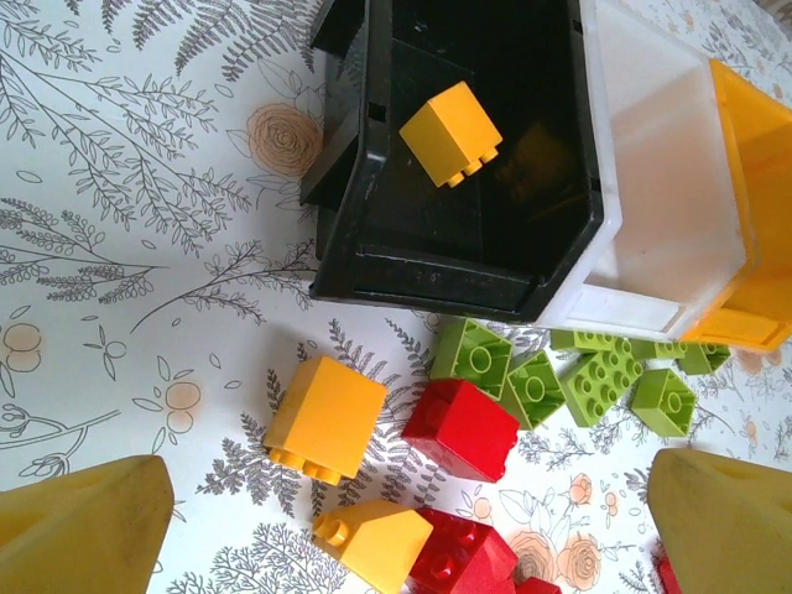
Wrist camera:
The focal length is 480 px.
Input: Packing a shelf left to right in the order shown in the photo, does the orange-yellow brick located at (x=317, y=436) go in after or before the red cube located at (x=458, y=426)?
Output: before
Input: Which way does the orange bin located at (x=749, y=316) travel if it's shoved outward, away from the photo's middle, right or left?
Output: right
